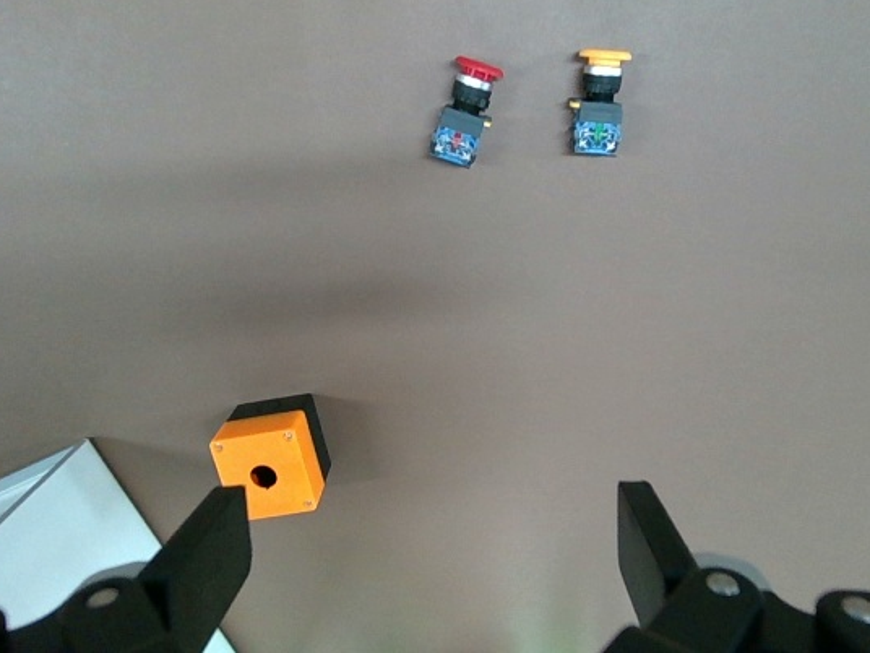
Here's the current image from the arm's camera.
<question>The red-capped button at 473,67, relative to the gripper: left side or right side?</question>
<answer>Right.</answer>
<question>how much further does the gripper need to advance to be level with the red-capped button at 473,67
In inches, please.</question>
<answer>Estimated 12.7 in.</answer>
